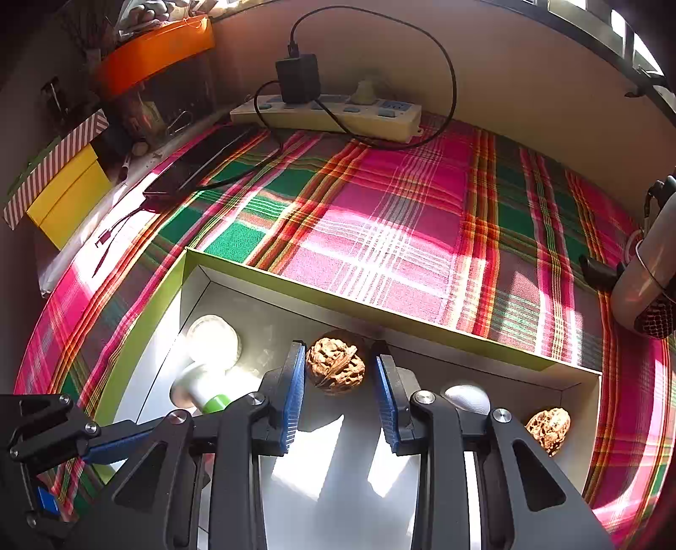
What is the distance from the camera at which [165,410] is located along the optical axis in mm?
115

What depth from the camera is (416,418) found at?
7.2cm

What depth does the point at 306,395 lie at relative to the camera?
0.12 meters

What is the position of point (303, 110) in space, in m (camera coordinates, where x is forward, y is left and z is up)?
(0.259, 0.039, 0.207)

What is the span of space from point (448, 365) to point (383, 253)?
0.08 metres

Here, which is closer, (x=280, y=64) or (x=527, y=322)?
(x=527, y=322)

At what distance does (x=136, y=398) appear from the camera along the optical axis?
0.11 metres

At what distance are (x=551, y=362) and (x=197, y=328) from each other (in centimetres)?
17.5

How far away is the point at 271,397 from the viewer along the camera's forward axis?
0.262 feet

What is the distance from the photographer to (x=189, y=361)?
131mm

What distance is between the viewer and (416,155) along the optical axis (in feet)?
0.74

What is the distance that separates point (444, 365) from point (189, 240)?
7.98 inches

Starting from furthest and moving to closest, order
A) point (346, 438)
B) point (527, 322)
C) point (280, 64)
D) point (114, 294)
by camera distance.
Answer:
point (280, 64) → point (114, 294) → point (527, 322) → point (346, 438)

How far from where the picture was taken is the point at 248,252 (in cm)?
17.1

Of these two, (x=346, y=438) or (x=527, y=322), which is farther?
(x=527, y=322)

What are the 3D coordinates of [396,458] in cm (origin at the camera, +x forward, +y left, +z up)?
(9.9, -2.8, -8.1)

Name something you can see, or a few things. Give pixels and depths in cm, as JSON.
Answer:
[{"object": "black adapter", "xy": [298, 78], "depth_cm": 24.2}, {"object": "walnut", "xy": [336, 364], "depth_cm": 10.4}, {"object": "dark phone", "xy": [199, 165], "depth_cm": 23.0}, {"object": "power strip", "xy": [384, 125], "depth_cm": 23.1}]

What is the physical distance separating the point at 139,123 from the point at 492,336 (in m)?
0.55
